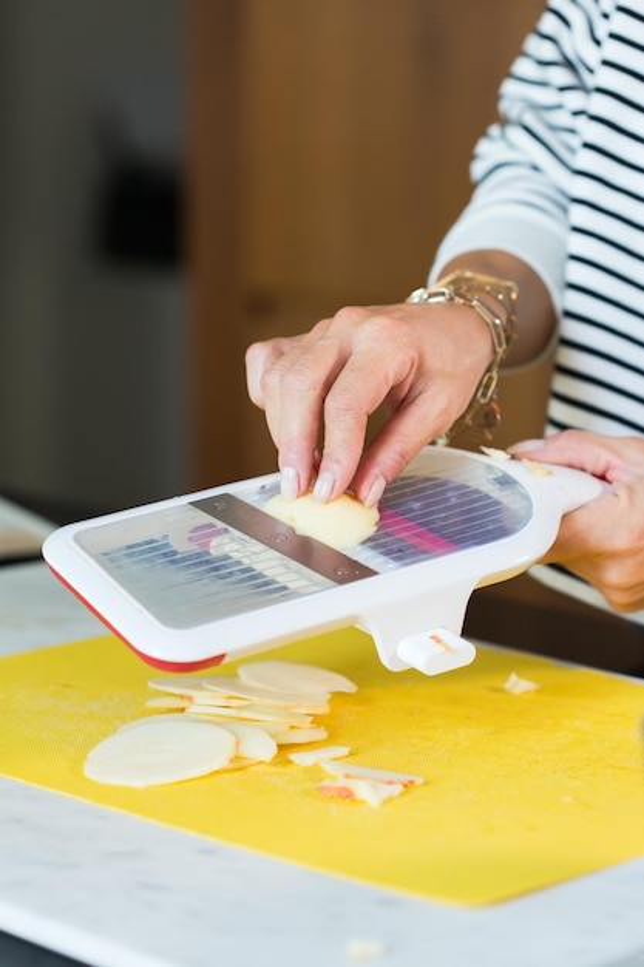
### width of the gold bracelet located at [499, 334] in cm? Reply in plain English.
The breadth of the gold bracelet located at [499, 334] is about 6.2 cm.

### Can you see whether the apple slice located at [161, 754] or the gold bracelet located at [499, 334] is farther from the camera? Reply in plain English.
Between the apple slice located at [161, 754] and the gold bracelet located at [499, 334], the one lying at greater depth is the gold bracelet.

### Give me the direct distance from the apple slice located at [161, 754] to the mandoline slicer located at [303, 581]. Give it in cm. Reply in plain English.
Straight-line distance, the apple slice located at [161, 754] to the mandoline slicer located at [303, 581]: 10.2 cm.

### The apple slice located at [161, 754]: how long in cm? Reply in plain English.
Measured end to end, the apple slice located at [161, 754] is approximately 7.0 cm.

